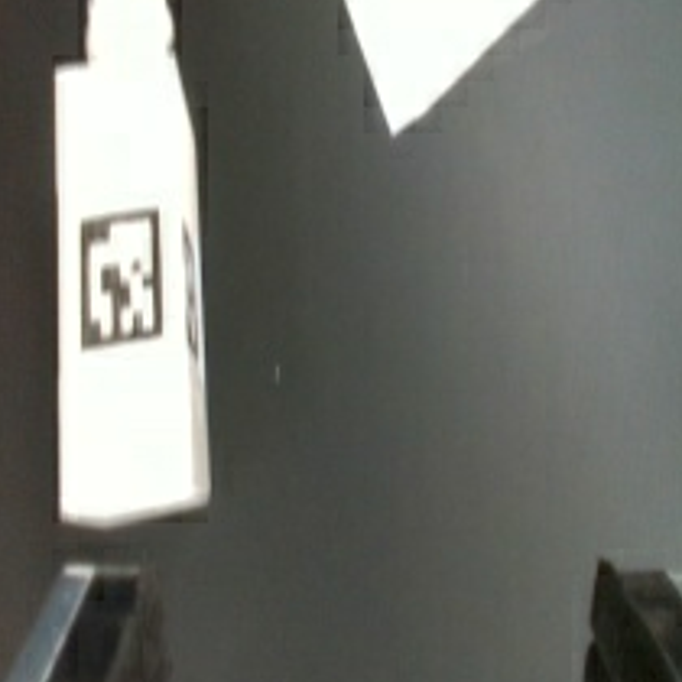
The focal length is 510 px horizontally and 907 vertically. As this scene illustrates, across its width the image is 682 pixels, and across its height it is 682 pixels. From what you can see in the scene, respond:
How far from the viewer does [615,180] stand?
180 millimetres

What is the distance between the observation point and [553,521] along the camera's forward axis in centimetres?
16.3

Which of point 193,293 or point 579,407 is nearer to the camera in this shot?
point 193,293

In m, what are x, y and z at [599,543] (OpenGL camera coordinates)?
(0.082, -0.036, -0.163)

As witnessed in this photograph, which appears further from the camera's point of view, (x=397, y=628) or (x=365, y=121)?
(x=365, y=121)

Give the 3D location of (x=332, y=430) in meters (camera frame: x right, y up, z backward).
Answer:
(-0.003, -0.016, -0.161)

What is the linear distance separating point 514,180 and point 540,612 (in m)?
0.080

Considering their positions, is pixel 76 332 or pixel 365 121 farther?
pixel 365 121

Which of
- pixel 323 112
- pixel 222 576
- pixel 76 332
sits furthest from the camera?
pixel 323 112

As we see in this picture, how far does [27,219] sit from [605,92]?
19.6 cm

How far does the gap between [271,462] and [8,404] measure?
79mm

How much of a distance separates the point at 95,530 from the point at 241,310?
0.184ft

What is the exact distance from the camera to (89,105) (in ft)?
0.446

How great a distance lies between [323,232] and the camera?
0.555 feet

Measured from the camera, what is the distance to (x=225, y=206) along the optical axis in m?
0.167

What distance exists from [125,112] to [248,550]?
0.255 ft

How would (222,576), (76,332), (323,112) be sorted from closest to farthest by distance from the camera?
(76,332) < (222,576) < (323,112)

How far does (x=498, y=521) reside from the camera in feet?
0.530

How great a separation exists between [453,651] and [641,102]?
0.423 feet

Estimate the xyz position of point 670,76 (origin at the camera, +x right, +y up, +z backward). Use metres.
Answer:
(0.121, 0.055, -0.187)

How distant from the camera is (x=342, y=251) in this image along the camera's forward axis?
169 mm

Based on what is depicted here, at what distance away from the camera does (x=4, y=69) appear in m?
0.167

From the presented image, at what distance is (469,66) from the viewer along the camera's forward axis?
18.1 centimetres
